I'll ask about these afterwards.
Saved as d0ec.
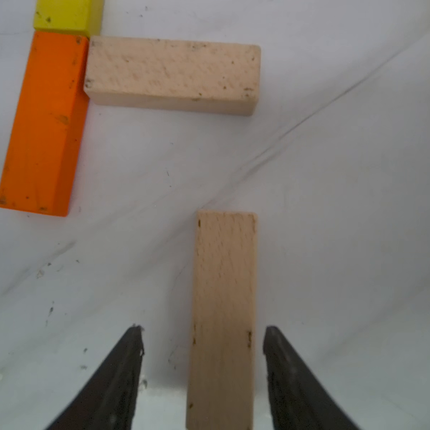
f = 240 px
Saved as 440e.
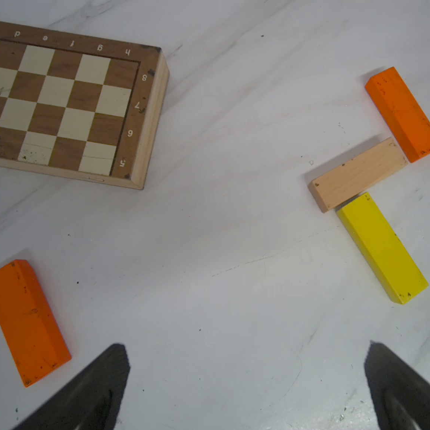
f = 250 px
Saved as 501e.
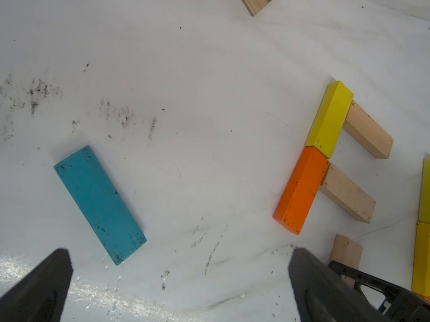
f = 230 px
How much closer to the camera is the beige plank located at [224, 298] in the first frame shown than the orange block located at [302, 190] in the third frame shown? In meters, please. 0.148 m
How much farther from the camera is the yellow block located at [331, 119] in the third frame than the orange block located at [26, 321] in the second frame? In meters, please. 0.078 m
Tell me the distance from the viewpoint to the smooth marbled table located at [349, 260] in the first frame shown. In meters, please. 0.119 m
